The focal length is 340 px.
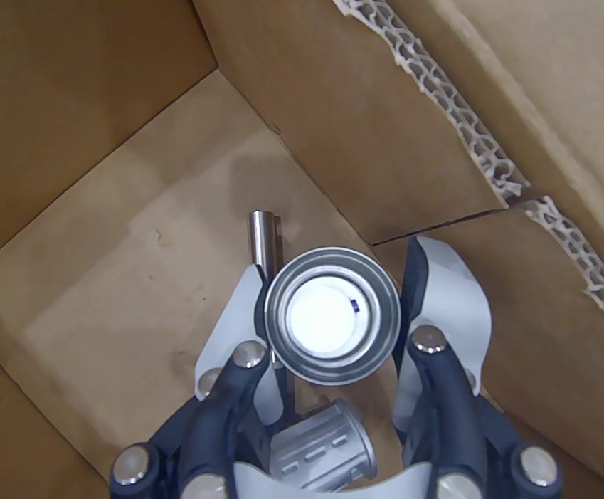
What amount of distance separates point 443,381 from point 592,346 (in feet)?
0.145

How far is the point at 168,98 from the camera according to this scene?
20.6 centimetres

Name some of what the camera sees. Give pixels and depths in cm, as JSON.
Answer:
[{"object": "round silver metal can", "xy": [332, 314], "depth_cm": 9.5}]

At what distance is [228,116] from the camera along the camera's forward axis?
21.5 centimetres

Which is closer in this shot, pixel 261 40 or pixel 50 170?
pixel 261 40

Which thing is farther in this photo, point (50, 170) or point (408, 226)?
point (50, 170)

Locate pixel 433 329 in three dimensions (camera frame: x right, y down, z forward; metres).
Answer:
(0.033, 0.022, 0.084)

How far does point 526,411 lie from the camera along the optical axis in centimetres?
16.8

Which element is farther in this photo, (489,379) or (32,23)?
(489,379)

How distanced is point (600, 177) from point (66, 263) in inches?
9.93

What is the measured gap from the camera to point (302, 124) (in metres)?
0.155

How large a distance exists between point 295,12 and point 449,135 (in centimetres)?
5.5

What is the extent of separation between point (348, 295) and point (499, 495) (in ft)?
0.182

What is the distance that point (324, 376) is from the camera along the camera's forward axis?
0.096 meters

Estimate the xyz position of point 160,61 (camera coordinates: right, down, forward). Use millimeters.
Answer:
(-70, -91, 173)

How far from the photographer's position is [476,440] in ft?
0.205

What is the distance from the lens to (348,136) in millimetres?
121

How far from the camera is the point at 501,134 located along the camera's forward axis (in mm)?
65
